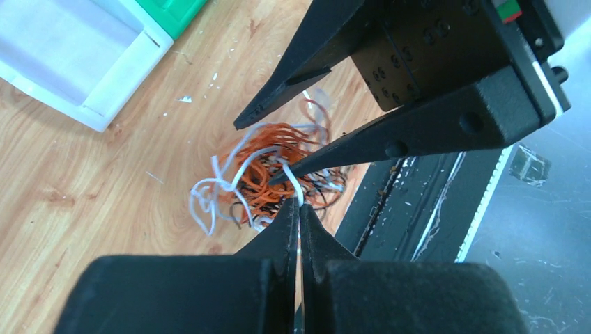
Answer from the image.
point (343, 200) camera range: 363 mm
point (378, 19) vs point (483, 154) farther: Point (483, 154)
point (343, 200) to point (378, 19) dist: 258 mm
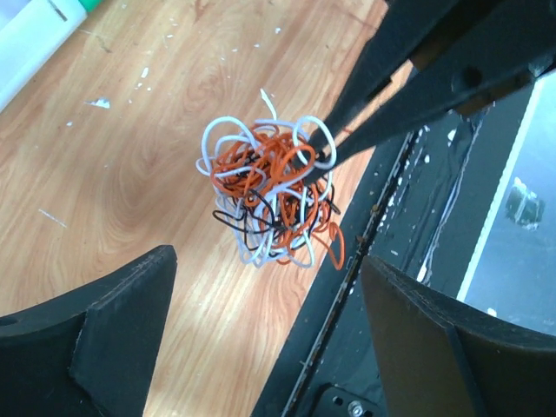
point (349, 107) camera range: 148 mm
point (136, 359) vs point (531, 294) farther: Point (531, 294)
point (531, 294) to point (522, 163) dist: 151 mm
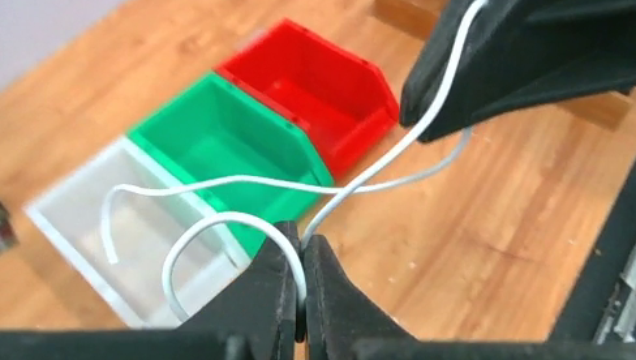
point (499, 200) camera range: 605 mm
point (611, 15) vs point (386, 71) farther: Point (386, 71)
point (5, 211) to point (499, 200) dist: 537 mm
